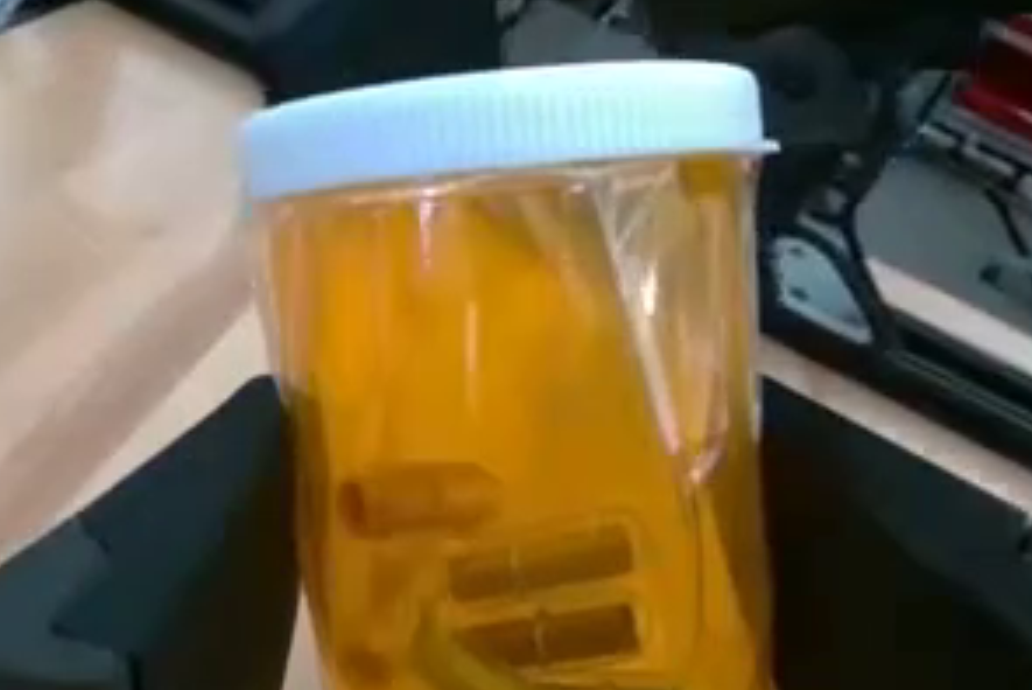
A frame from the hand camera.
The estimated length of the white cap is 1.7 in.
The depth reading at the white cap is 3.4 in.
